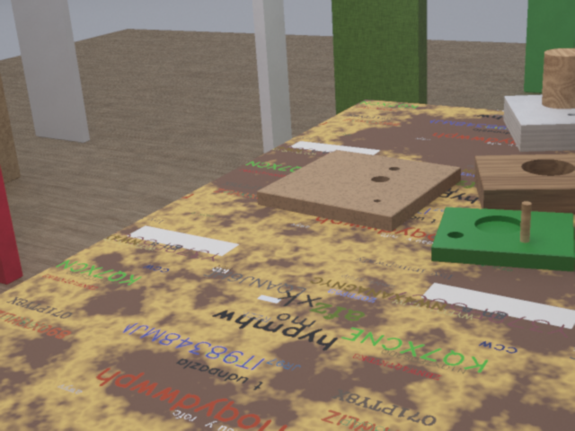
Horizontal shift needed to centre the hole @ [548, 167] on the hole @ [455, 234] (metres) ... 0.104
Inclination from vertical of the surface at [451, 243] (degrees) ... 88
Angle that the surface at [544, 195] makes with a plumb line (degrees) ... 0
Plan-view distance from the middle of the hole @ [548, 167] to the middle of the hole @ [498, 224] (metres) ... 0.080
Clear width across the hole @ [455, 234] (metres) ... 0.009
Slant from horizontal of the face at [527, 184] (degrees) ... 1
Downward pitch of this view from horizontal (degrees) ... 22
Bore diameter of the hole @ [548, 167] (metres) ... 0.031
